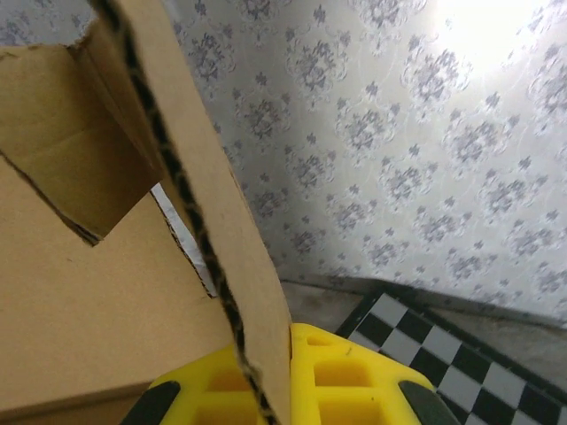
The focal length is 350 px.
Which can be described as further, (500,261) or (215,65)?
(500,261)

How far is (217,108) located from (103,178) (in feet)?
1.114

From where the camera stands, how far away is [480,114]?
1.131ft

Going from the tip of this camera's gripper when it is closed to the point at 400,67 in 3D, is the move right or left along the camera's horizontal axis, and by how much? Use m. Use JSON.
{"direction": "right", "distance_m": 0.111}

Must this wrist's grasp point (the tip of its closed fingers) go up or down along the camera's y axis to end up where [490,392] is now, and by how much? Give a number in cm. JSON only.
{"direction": "down", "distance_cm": 18.3}

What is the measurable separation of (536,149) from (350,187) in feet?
0.653

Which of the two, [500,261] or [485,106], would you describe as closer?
[485,106]

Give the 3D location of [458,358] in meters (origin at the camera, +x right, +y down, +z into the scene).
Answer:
(0.227, 0.190, 0.447)

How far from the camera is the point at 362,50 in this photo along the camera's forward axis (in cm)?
32.8

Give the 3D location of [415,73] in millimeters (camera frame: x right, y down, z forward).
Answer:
(127, -134, 332)

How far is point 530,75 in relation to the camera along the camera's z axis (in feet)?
1.026

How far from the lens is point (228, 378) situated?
7.2 centimetres

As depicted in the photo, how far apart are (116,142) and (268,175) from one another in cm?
36.7

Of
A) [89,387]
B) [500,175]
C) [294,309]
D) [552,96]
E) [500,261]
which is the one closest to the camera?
[89,387]

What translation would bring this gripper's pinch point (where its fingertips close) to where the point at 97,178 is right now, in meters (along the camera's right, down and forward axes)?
(-0.045, -0.044, -0.013)

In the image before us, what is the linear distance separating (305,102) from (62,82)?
321 mm

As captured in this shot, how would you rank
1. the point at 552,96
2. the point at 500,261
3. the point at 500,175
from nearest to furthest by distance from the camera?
the point at 552,96 → the point at 500,175 → the point at 500,261

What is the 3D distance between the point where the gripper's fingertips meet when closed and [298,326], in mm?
7

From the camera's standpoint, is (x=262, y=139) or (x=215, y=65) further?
(x=262, y=139)

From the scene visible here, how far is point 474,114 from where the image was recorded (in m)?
0.346

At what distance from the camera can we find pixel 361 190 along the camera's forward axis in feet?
1.432

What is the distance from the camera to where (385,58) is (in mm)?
329

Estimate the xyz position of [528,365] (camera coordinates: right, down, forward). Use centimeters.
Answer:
(33.8, 21.1, 47.5)

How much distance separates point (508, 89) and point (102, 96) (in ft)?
1.192

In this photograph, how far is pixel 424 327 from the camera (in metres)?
0.479

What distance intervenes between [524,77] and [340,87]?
168 mm

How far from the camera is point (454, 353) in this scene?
0.451 metres
